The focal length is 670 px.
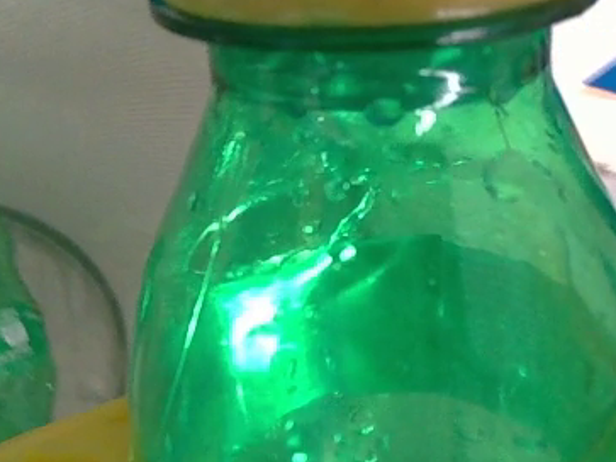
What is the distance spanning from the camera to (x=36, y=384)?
396 millimetres

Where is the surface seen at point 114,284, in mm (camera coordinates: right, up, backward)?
(-128, -35, -475)

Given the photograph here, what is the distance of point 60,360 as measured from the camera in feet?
1.46

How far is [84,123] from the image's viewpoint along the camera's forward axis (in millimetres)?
344

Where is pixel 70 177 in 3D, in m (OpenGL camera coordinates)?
(-0.132, 0.031, -0.394)

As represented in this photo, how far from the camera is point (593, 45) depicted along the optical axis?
0.57 m

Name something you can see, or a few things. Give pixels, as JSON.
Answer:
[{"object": "held bottle", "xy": [416, 340]}]

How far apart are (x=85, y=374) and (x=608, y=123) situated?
586 millimetres

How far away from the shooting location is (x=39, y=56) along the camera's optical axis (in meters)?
0.31

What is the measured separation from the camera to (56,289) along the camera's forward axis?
1.493ft

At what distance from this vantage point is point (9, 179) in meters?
0.40

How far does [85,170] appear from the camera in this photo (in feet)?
1.26

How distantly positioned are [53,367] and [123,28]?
216 mm
